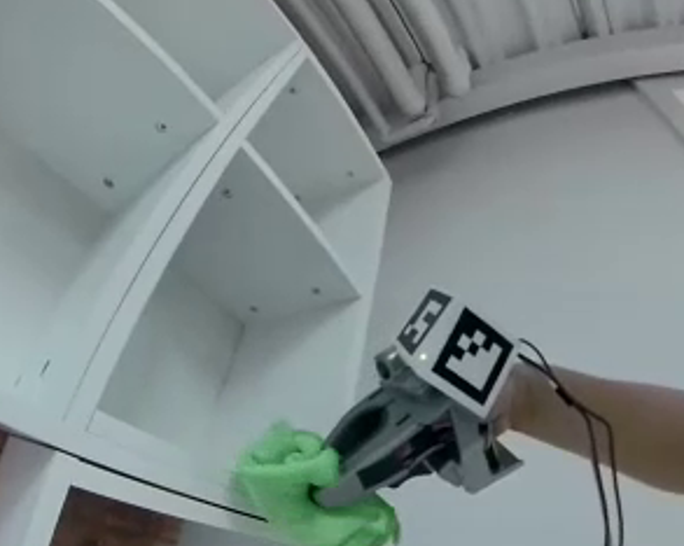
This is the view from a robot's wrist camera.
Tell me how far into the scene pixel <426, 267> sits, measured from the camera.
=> 103.7cm.
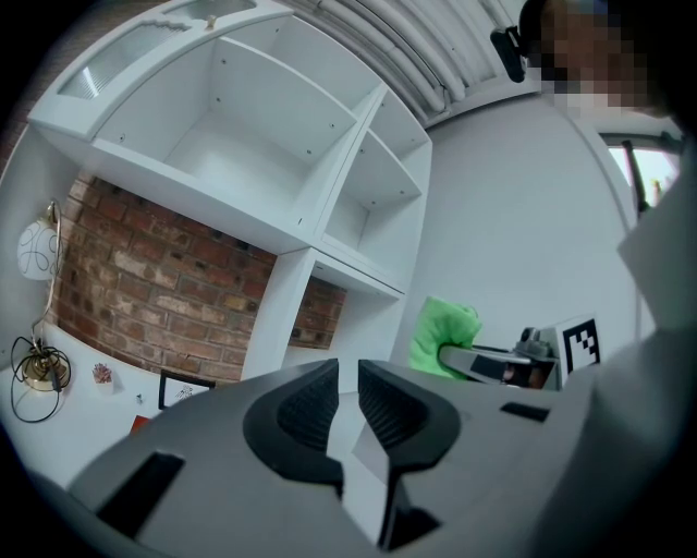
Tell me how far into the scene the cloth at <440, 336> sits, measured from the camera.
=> 16.9cm.
